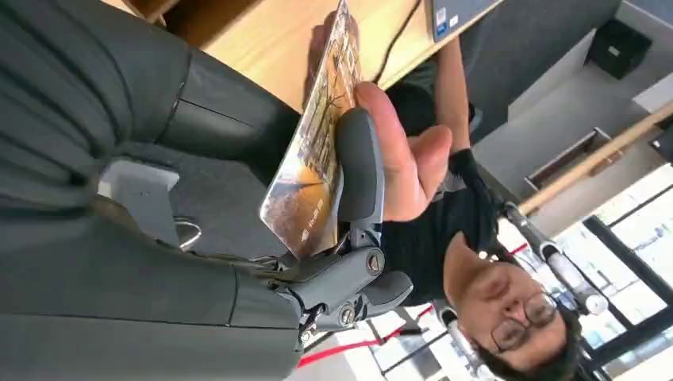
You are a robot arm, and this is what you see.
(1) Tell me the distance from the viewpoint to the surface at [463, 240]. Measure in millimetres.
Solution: About 817 millimetres.
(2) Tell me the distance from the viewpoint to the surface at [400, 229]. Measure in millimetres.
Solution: About 810 millimetres.
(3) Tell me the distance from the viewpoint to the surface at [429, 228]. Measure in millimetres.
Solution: About 821 millimetres.
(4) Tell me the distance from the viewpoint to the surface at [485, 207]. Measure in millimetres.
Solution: About 865 millimetres.
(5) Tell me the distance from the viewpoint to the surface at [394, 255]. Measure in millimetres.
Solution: About 799 millimetres.
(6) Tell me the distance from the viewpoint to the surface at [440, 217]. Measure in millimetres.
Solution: About 833 millimetres.
